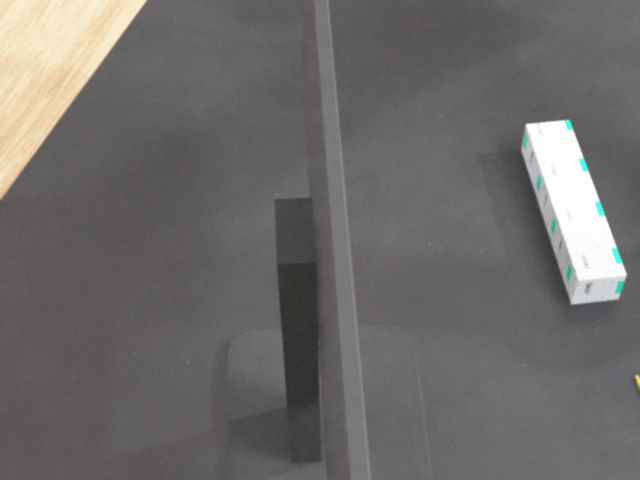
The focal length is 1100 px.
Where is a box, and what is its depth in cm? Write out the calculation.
Position in the image: (572, 213)
Opposite edges: (545, 220), (599, 203)
Span in the image = sqrt((599 - 545)^2 + (220 - 203)^2) = 57 px
Real span: about 5.4 cm
Depth = focal length * real span / span in the image = 1100 * 5.4 / 57 = 104.2 cm
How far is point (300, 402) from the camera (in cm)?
83.7
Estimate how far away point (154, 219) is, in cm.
109.3
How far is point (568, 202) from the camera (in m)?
1.049
